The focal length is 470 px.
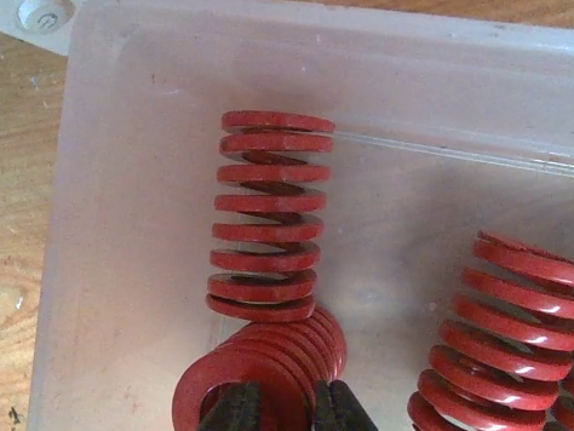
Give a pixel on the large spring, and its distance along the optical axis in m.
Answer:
(273,383), 0.091 m

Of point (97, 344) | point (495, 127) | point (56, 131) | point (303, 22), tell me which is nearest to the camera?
point (303, 22)

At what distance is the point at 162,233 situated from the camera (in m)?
0.111

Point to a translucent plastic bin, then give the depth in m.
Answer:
[369,50], 0.077 m

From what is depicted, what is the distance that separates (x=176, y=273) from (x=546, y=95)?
0.089m

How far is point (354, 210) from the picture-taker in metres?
0.138

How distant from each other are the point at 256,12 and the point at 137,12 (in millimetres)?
21

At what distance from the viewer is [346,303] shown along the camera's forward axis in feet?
0.461

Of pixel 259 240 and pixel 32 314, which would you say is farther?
pixel 32 314

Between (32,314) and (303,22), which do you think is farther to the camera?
(32,314)

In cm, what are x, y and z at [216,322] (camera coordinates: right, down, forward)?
(-2.2, 3.3, 14.5)

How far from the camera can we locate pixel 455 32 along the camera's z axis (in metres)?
0.066

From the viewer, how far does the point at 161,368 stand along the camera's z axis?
120 millimetres

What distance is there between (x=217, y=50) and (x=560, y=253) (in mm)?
103

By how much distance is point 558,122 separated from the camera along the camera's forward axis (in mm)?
102

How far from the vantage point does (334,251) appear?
5.53 inches

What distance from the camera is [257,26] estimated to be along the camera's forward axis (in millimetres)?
76

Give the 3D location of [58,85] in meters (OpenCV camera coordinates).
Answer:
(-0.079, -0.045, 0.162)
